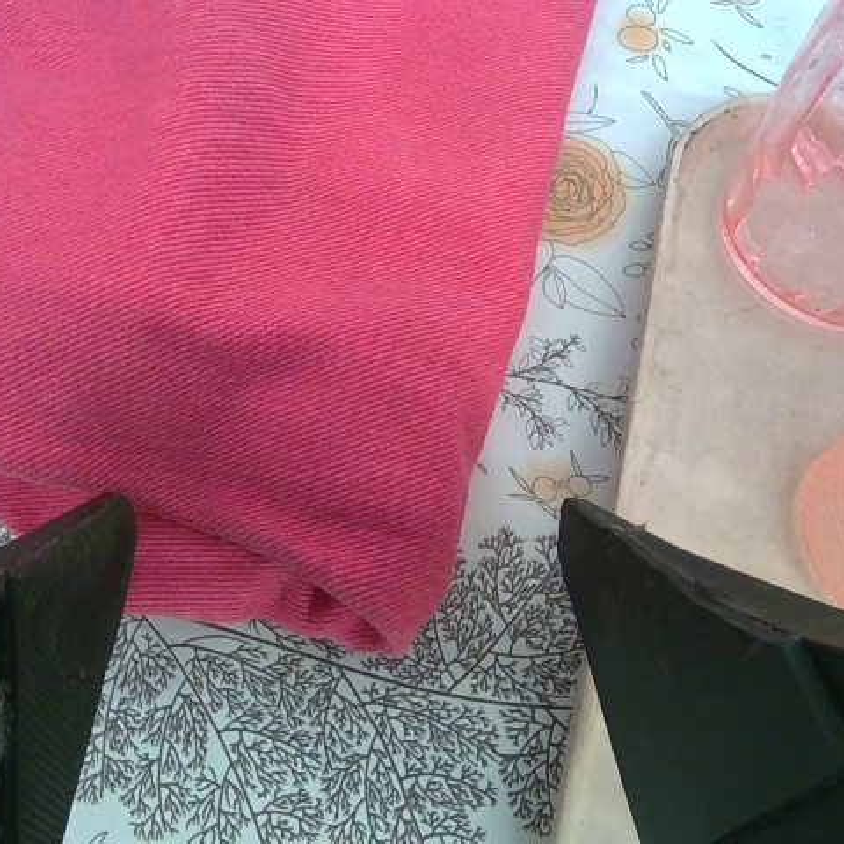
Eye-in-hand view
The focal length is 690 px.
The lateral move that lines the hand up with the pink cloth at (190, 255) is 3.2 cm to the left.
Ignoring sideways offset, the pink cloth is ahead of the fingertips along the gripper's axis by 3.6 cm.
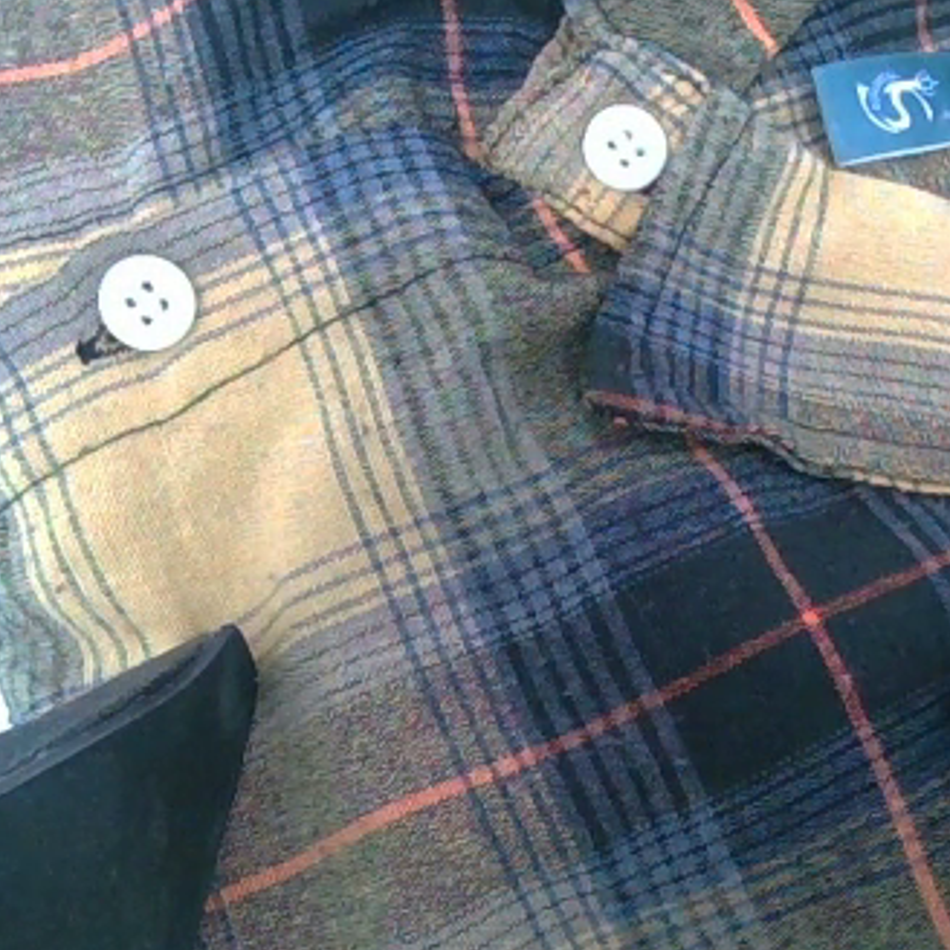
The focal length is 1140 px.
Ignoring sideways offset, the plaid shirt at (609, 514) is ahead of the fingertips along the gripper's axis by 1.3 cm.
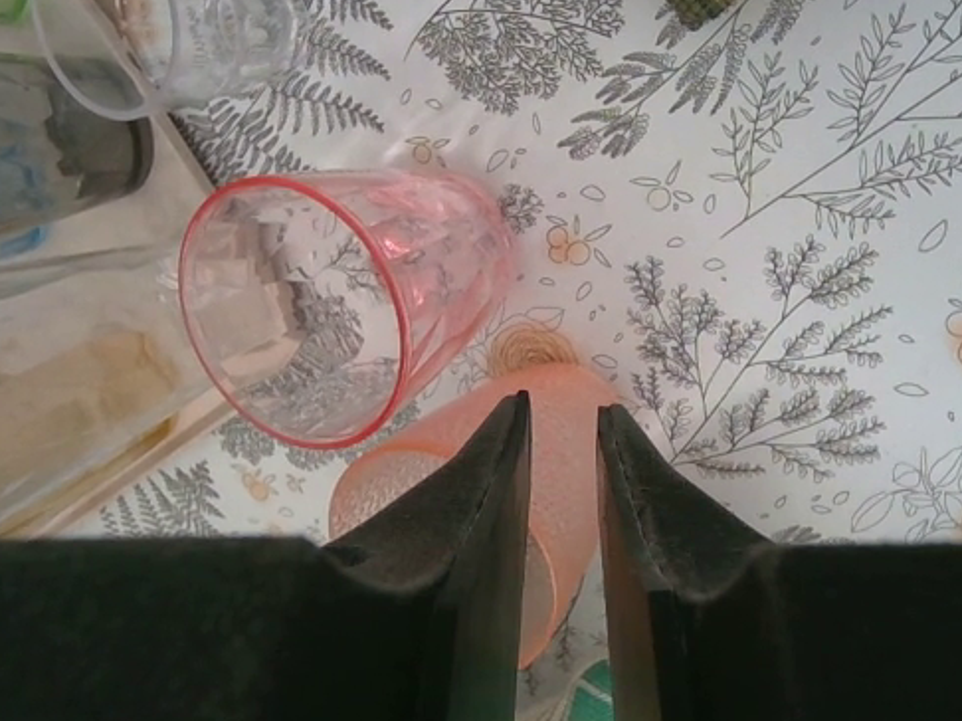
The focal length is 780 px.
Ignoring sideways offset, the tray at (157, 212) is ahead of the fingertips along the gripper's axis by 18.2 cm.
